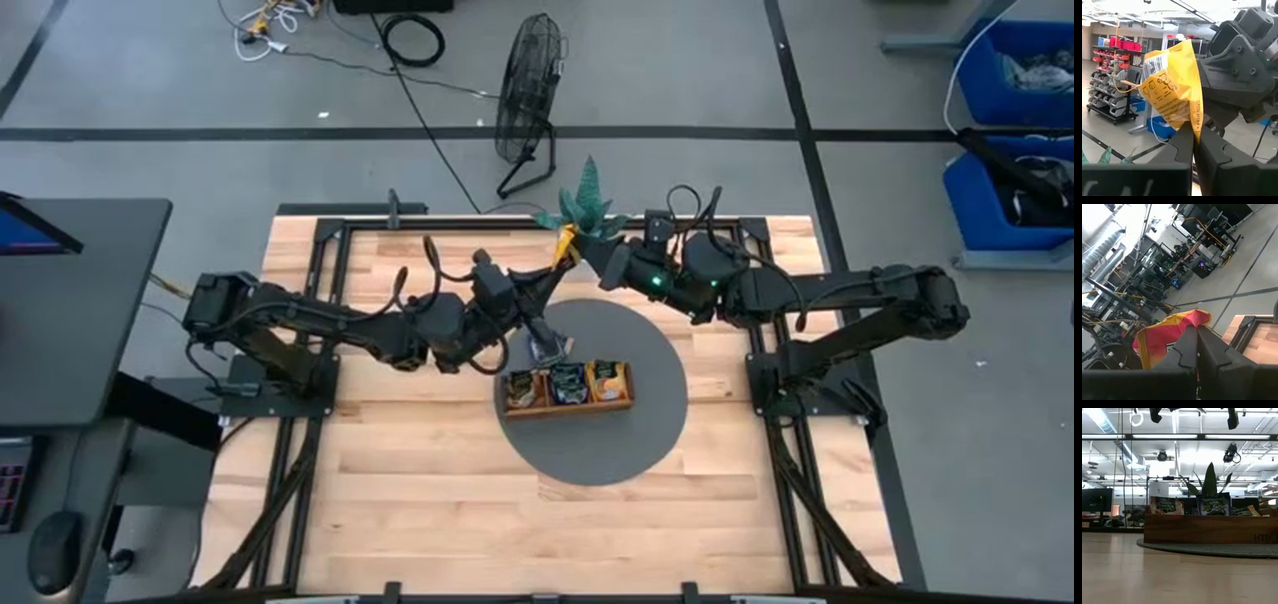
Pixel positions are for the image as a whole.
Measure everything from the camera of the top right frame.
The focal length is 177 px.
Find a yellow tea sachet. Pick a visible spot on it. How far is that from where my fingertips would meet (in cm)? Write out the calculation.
Where the fingertips would meet: pixel (1193, 130), depth ≈ 11.0 cm
Yellow tea sachet: pixel (1170, 89), depth ≈ 10.4 cm
Ahead = object depth - fingertip depth = 10.4 - 11.0 = -0.6 cm
Right of the fingertips ≈ -1.4 cm
Down from the fingertips ≈ -2.5 cm
Total distance = √(ahead² + right² + down²) = √((-0.6)² + (-1.4)² + (-2.5)²) = 2.9 cm
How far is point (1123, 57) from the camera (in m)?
2.74
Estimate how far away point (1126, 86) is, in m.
2.84
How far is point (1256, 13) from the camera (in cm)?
16.6
